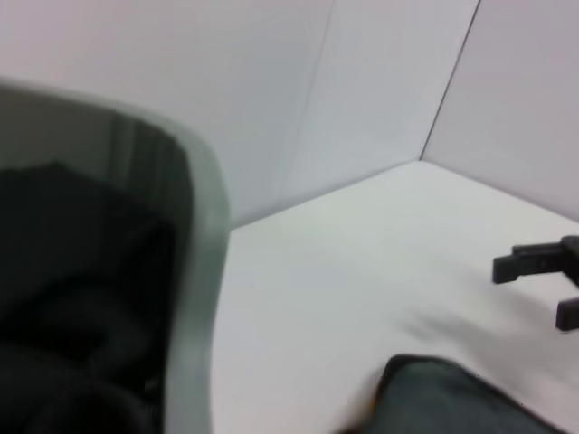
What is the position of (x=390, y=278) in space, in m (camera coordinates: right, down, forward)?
(0.105, 0.058, 0.544)

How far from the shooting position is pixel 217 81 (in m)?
0.442

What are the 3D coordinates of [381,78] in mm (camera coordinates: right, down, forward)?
(118, -171, 669)

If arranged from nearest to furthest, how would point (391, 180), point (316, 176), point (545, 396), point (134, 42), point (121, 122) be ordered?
point (121, 122), point (134, 42), point (545, 396), point (316, 176), point (391, 180)

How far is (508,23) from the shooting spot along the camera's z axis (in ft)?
2.619

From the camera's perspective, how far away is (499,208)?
0.793m

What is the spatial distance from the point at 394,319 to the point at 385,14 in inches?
13.24

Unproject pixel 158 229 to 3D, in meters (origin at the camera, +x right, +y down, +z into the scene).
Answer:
(-0.039, 0.003, 0.174)

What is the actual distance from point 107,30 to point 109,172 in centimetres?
18.0

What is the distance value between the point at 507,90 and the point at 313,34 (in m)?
0.431

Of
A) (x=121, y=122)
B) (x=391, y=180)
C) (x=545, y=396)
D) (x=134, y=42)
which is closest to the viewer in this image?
(x=121, y=122)

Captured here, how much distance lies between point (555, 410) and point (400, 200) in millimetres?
362

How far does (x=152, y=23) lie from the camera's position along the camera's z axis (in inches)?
14.52

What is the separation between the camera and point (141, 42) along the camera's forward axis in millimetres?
369

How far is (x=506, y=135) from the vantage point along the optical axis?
83.8 cm

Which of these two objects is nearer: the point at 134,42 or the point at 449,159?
the point at 134,42

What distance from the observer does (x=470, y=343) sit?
477mm

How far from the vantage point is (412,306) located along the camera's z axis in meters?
0.508

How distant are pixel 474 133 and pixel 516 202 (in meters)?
0.123

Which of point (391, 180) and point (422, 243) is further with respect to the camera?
point (391, 180)

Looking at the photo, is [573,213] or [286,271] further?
[573,213]

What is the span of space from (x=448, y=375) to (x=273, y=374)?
129 mm

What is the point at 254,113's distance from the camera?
500 mm
